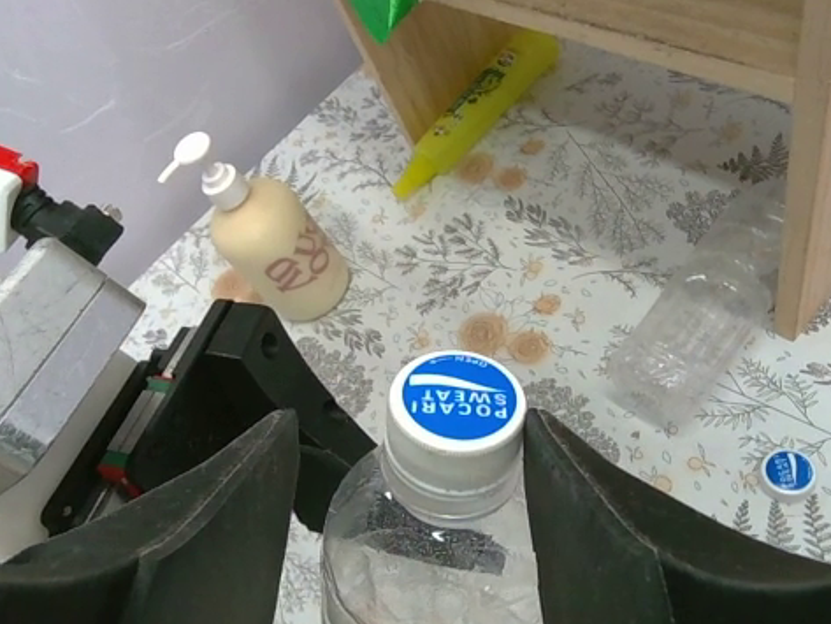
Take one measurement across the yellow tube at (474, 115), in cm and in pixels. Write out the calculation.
Actual size ≈ 4.1 cm
Endpoints: (458, 100), (489, 130)
Size in pixels = √((489 - 458)² + (130 - 100)²) = 43 px
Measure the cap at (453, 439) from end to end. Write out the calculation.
Actual size ≈ 3.6 cm
Endpoints: (446, 516), (462, 352)
Size in pixels = √((462 - 446)² + (516 - 352)²) = 165 px
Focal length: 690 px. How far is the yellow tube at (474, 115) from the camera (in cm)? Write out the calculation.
Distance = focal length × actual size / size in pixels = 690 × 4.1 / 43 = 65.8 cm
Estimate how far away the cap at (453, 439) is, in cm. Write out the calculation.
Distance = focal length × actual size / size in pixels = 690 × 3.6 / 165 = 15.1 cm
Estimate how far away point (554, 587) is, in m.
0.11
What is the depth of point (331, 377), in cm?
58.2
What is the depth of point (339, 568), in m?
0.18
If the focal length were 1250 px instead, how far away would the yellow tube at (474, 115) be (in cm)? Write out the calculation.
Distance = focal length × actual size / size in pixels = 1250 × 4.1 / 43 = 119.2 cm
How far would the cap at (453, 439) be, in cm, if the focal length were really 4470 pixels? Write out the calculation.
Distance = focal length × actual size / size in pixels = 4470 × 3.6 / 165 = 97.5 cm
